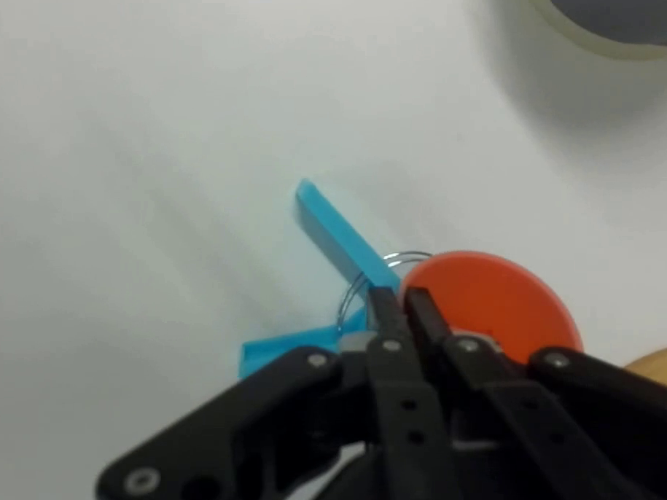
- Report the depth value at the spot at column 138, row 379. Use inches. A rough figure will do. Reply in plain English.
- About 9in from the camera.
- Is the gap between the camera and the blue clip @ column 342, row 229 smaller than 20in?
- yes
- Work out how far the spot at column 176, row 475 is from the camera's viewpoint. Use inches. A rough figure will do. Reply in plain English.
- Depth: 3in.
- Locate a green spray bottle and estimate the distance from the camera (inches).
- This image doesn't seem to have a green spray bottle in it.
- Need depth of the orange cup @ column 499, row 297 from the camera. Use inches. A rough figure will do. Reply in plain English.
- The orange cup @ column 499, row 297 sits about 7in away.
